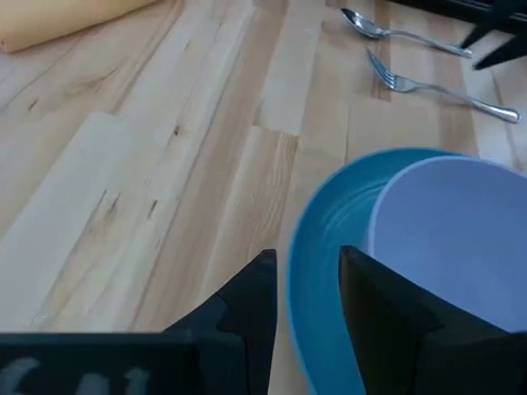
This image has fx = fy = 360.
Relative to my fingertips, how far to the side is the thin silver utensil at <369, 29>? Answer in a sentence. The TCP must translate sideways to align with the thin silver utensil at <369, 29>, by 105 millimetres to the right.
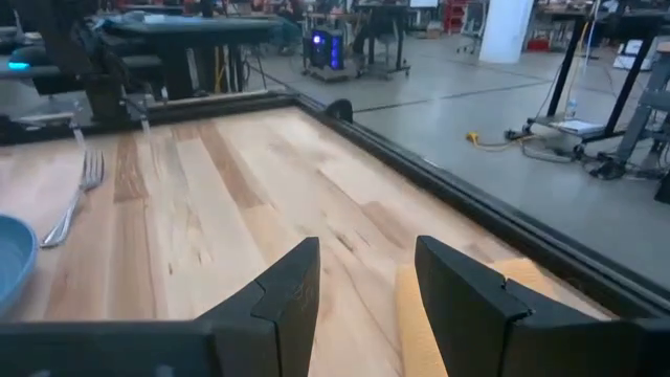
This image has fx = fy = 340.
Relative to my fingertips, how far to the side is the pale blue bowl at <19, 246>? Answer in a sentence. The TCP must translate sideways to align with the pale blue bowl at <19, 246>, by 295 millimetres to the left.
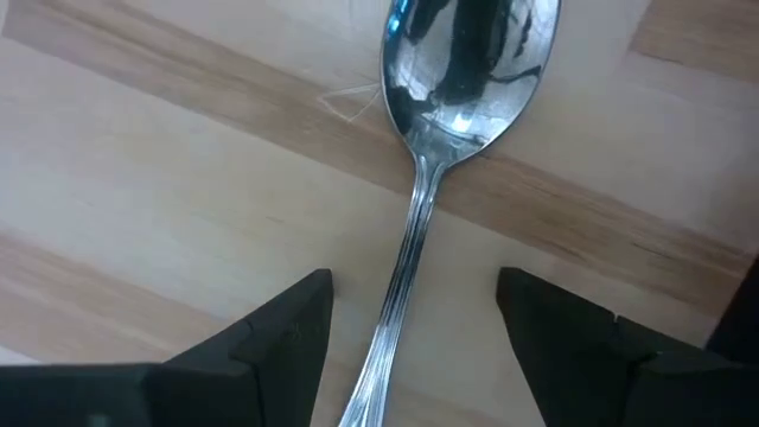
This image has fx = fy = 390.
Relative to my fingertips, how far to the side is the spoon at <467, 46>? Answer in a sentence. The TCP must translate sideways to align with the spoon at <467, 46>, by 11 millimetres to the right.
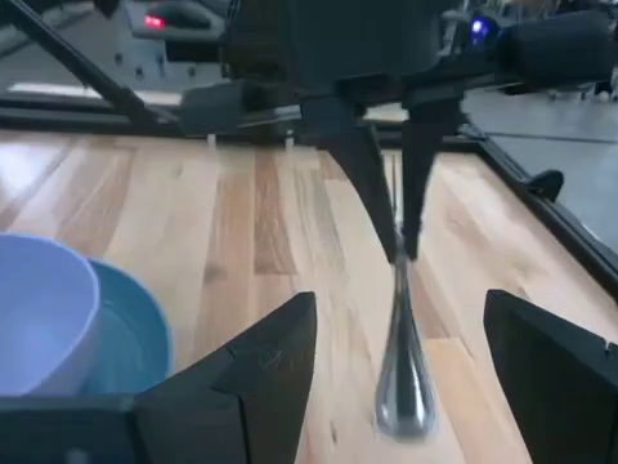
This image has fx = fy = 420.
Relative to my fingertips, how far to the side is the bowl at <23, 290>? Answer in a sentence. The TCP must translate sideways to align with the bowl at <23, 290>, by 225 millimetres to the left.
